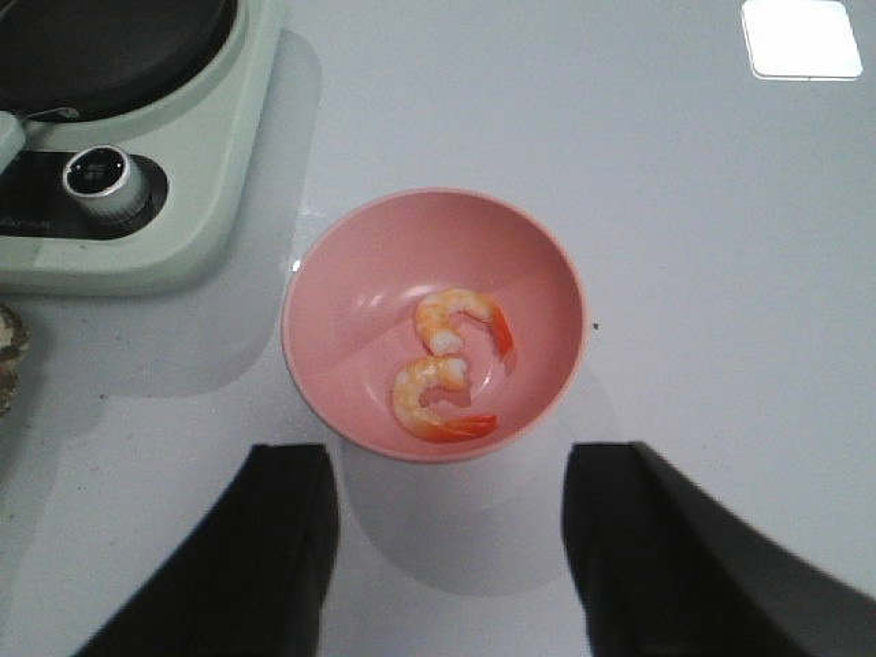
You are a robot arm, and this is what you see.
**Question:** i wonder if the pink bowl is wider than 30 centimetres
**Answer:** No

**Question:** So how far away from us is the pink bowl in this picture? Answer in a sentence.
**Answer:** The camera sees the pink bowl at a depth of 34.0 centimetres.

